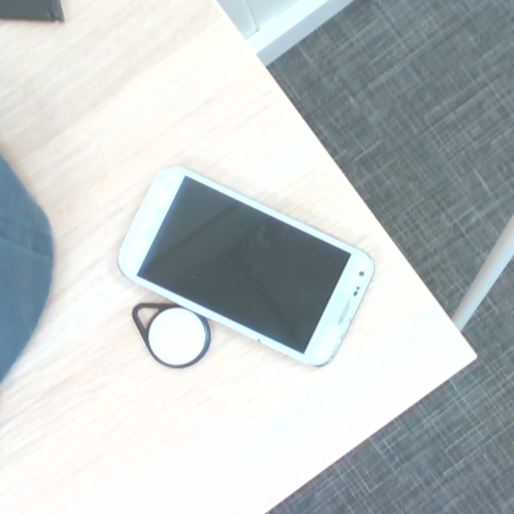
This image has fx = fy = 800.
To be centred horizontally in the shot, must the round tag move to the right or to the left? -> right
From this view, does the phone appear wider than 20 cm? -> No
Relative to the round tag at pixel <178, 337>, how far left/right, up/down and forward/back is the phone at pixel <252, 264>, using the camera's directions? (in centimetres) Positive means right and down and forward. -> (4, -4, 0)
